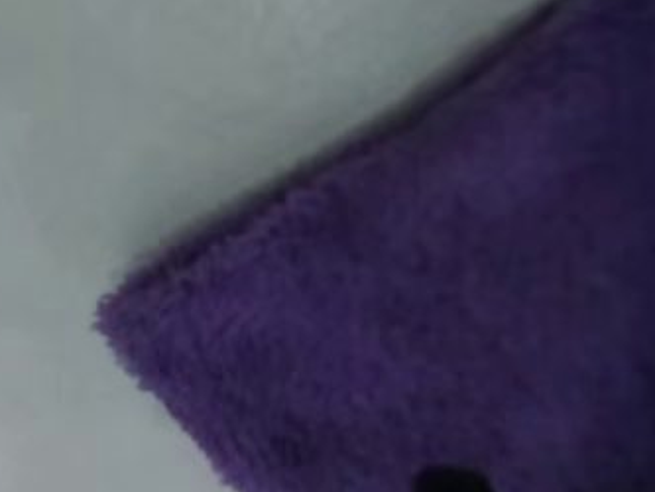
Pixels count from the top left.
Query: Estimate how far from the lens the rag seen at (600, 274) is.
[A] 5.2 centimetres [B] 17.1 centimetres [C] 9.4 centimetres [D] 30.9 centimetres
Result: [B]
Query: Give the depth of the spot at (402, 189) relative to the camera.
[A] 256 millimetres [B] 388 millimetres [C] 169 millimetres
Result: [C]
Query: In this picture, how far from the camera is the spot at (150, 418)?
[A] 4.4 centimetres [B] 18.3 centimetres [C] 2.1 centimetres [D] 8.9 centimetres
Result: [B]
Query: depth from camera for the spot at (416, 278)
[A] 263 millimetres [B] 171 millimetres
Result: [B]
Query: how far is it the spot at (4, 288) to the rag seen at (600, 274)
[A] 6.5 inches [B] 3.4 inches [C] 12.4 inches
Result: [B]
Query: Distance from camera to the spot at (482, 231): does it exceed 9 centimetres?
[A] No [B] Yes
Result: [B]
